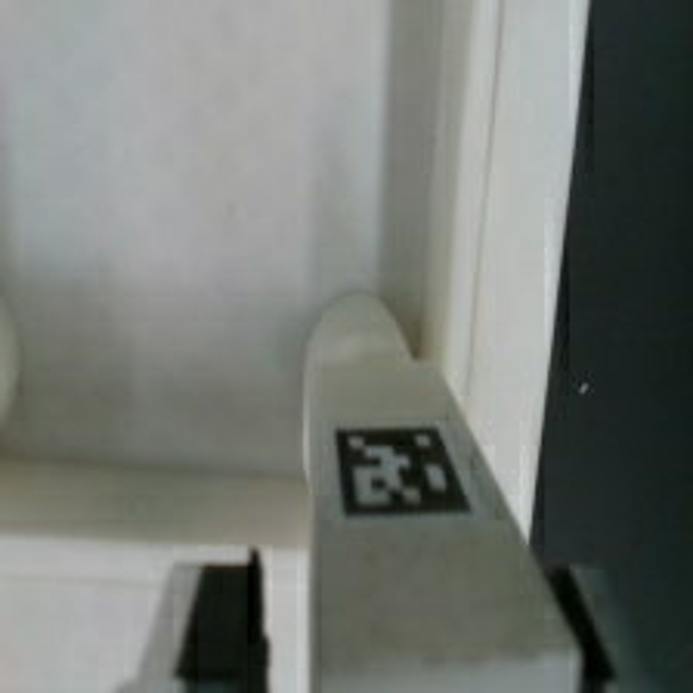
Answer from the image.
In this picture, how far from the camera is the point at (103, 416)?
=> 143 millimetres
In this picture, how far from the camera is the point at (332, 165)?
=> 138 millimetres
how far away is the point at (54, 218) from the camera in this shot
=> 134 millimetres
Work out which of the point at (561, 496) and the point at (366, 252) is closer to the camera.
=> the point at (366, 252)
How far is the point at (270, 400) from me, looking through this camera?
=> 147 millimetres
Please report the distance between the lens and the point at (29, 298).
=> 137 millimetres
